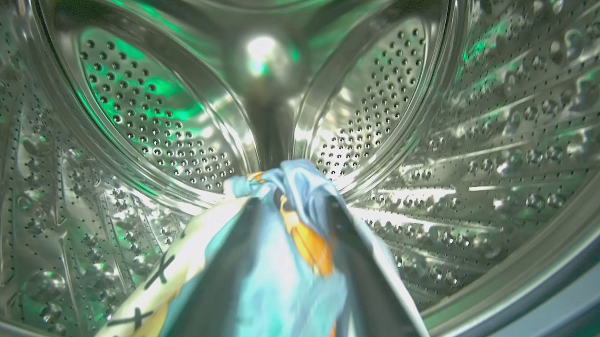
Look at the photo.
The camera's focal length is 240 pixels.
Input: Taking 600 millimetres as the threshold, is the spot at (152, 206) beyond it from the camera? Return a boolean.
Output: False
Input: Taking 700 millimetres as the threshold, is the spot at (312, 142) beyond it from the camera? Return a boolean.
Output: False
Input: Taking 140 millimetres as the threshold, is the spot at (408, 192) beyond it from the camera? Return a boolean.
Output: True
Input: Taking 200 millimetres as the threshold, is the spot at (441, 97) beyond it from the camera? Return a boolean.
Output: True
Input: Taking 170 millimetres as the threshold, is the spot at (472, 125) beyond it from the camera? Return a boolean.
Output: True
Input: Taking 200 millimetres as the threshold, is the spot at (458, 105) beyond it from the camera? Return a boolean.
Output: True
